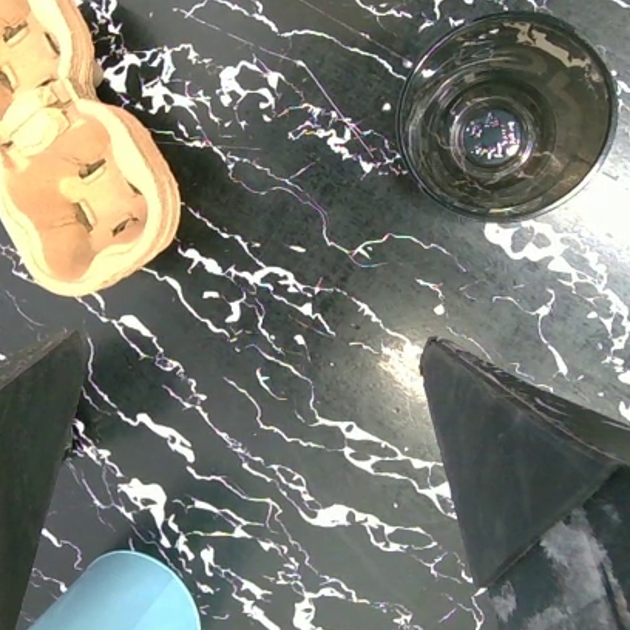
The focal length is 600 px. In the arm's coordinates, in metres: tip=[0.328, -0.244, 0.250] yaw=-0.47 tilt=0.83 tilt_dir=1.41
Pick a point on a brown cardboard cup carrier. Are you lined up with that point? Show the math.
Brown cardboard cup carrier: at (3, 51)
Where the gripper would land if it went straight down: (375, 272)
Gap right in the image ≈ -0.250 m
Gap up in the image ≈ 0.145 m
Image right, in the arm's axes = (cos(yaw), sin(yaw)) = (cos(-0.47), sin(-0.47)) = (0.892, -0.453)
Image up, in the arm's axes = (-sin(yaw), cos(yaw)) = (0.453, 0.892)
Move = gap right × image right + gap up × image up = -0.250 × (0.892, -0.453) + 0.145 × (0.453, 0.892) = (-0.157, 0.243) m
Target = tip + move = (0.328, -0.244) + (-0.157, 0.243) = (0.171, -0.001) m
Length of the move = √((-0.157)² + 0.243²) = 0.289 m
Lined up (within 0.02 m)? 0.289 ≥ 0.02, so no
